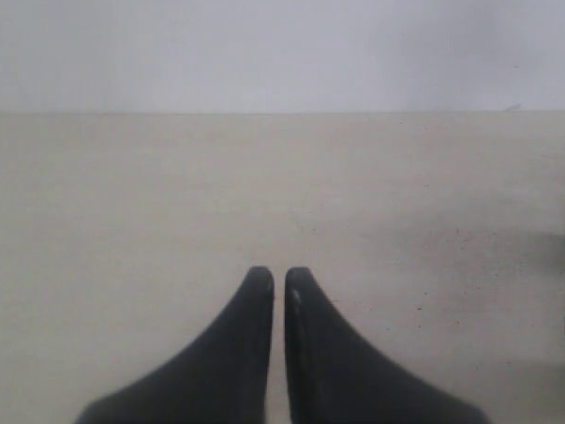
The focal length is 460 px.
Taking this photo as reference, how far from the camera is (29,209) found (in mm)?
469

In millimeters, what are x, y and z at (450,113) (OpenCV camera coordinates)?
(241, -142, 659)

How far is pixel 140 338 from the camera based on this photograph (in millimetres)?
336

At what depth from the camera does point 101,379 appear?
1.018 feet

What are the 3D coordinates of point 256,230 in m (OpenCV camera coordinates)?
(-0.025, 0.017, 0.436)

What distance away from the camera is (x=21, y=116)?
2.179 feet

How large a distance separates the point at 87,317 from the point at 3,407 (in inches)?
3.02

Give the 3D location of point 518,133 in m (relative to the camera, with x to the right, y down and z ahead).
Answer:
(0.308, -0.102, 0.601)

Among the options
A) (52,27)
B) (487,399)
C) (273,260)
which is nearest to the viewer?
(487,399)

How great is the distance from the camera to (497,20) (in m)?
0.599

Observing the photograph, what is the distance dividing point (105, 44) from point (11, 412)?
1.451 feet

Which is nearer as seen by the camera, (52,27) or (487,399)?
(487,399)

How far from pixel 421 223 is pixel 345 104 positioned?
26.7 centimetres

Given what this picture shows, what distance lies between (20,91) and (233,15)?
299mm

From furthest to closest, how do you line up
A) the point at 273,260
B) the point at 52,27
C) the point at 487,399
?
1. the point at 52,27
2. the point at 273,260
3. the point at 487,399

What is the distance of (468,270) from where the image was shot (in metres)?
0.385

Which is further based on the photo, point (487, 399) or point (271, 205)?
point (271, 205)

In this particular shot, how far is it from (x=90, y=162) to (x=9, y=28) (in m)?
0.194

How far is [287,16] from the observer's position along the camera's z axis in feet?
1.874

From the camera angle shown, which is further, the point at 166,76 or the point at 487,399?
the point at 166,76

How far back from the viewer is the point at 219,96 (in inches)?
24.75

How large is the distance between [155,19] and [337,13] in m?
0.227

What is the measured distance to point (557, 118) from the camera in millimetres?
640
